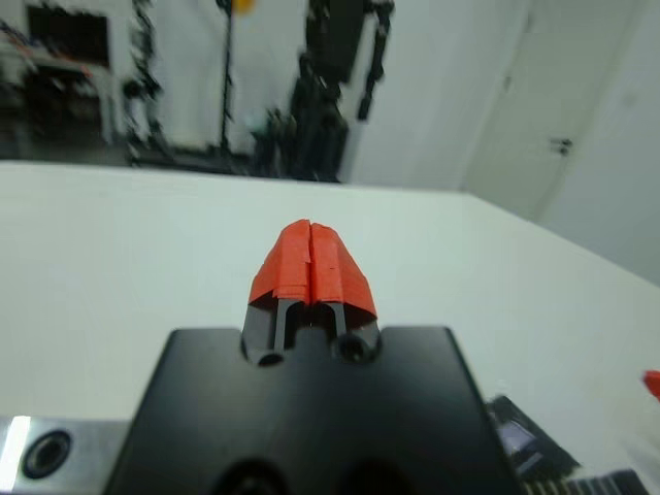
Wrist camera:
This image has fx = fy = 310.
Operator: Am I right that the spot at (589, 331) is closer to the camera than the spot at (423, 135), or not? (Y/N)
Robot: Y
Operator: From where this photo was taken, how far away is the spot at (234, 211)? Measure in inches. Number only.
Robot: 18.1
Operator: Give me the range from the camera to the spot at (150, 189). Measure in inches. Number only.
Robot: 18.6
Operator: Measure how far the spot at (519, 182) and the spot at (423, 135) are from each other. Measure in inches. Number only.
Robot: 30.2
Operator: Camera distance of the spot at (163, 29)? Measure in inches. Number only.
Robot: 92.7
